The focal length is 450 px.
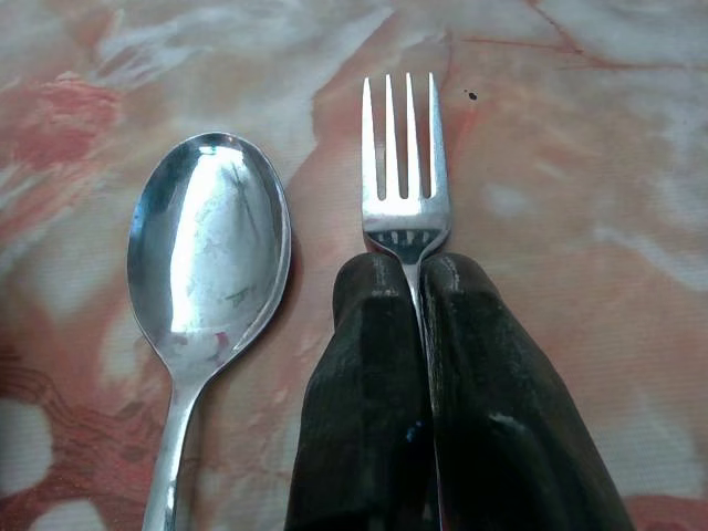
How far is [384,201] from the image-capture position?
11.6 centimetres

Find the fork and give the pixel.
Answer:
(406, 215)

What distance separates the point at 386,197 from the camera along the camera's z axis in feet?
0.383

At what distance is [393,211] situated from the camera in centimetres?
11.5

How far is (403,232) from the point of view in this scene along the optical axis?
0.372 feet

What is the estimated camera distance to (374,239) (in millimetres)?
113
